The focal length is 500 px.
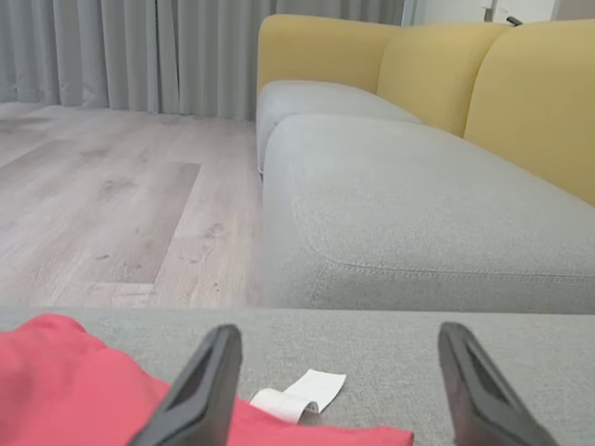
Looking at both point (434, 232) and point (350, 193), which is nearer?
point (434, 232)

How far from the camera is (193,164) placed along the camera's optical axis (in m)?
2.266

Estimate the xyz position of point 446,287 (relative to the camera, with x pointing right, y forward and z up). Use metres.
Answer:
(0.169, 0.549, -0.072)

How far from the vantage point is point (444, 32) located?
6.086 feet

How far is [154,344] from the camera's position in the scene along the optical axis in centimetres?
30.8

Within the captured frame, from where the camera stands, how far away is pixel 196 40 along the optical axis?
11.127ft

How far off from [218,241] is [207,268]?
0.176 m

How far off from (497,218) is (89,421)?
58.9cm

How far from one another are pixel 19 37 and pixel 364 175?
323.7 cm

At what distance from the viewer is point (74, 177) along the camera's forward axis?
6.310ft

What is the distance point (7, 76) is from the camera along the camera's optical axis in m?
3.350

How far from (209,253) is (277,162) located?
1.301 ft

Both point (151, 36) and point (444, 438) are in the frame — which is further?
point (151, 36)

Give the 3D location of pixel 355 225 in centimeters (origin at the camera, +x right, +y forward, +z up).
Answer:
(7.1, 61.8, -0.4)

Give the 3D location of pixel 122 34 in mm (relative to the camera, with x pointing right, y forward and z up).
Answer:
(-1068, 3343, 1151)

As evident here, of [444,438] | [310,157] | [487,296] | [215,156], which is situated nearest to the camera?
[444,438]

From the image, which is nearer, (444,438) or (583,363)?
(444,438)

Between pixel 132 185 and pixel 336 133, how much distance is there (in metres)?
1.014

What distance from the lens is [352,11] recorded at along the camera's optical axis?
3.417 metres

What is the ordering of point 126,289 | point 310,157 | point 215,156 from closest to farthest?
1. point 310,157
2. point 126,289
3. point 215,156

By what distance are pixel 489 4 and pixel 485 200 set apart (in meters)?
1.759

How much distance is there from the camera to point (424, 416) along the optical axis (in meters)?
0.238

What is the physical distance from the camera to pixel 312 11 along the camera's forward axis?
133.54 inches
